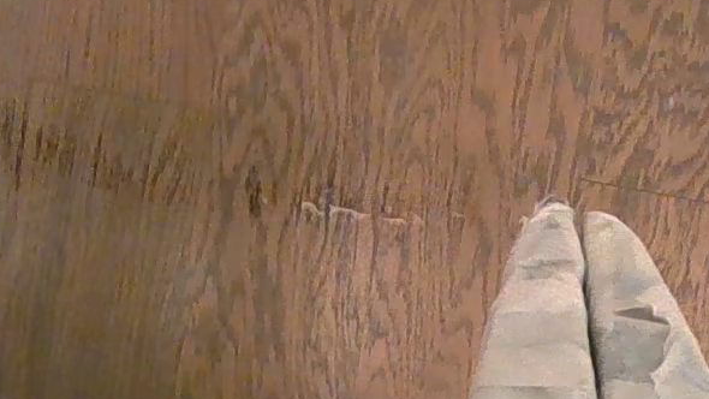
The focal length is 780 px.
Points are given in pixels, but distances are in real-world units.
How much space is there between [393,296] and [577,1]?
0.255 m

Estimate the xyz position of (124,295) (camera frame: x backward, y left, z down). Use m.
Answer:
(-0.608, 0.165, 0.072)

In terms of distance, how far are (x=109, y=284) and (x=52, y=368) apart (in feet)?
0.254

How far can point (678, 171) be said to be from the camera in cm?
54.7

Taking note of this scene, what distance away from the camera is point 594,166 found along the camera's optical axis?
55.6 cm

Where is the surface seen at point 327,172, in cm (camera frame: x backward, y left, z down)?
(-58.7, 1.7, -1.9)

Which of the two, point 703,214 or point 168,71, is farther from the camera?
point 168,71

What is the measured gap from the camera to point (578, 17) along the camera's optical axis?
0.559m

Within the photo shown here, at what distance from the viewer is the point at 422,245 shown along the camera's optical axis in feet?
1.888

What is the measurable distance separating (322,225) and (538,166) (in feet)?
0.542

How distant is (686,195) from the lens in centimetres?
54.5

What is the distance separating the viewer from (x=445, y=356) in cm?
57.2

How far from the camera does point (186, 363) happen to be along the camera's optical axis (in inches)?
23.67

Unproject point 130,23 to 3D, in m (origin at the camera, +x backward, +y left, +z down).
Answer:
(-0.609, 0.155, -0.124)

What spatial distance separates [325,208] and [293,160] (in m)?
0.041

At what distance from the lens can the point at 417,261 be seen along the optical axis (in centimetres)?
57.6

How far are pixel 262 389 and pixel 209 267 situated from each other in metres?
0.099

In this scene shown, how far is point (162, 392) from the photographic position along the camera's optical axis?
1.980 feet
